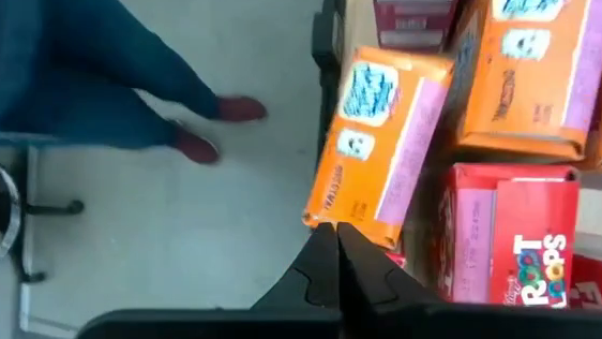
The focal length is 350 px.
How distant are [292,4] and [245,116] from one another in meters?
0.431

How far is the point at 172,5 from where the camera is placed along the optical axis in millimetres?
1388

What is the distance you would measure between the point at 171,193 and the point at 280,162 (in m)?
0.467

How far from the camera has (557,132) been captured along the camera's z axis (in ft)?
0.363

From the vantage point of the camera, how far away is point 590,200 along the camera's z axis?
0.705ft

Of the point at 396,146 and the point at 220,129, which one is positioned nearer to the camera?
the point at 396,146

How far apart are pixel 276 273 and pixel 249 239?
0.157 metres

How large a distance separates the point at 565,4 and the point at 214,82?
1.311m

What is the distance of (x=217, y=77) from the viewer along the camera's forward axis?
1324 mm

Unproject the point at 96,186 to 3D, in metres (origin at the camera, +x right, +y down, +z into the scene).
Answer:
(-0.876, 0.071, 1.468)

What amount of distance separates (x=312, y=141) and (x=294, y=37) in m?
0.378

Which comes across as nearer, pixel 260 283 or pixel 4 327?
pixel 260 283

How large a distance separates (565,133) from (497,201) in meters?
0.029

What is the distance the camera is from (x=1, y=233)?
1458 millimetres

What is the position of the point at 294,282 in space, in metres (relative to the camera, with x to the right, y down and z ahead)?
(-0.001, 0.022, 0.067)

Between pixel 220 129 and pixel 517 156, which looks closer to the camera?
pixel 517 156

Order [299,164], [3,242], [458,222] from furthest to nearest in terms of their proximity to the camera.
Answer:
[3,242]
[299,164]
[458,222]

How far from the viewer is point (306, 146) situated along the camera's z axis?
1.226 meters

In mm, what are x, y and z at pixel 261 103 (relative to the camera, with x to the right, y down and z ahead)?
(-143, -239, 1272)

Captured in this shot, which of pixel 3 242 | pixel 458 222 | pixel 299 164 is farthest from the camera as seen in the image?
pixel 3 242

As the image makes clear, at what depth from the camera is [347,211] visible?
13.0cm

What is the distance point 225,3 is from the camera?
1.327 metres

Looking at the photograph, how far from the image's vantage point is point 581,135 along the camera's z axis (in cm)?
11.0
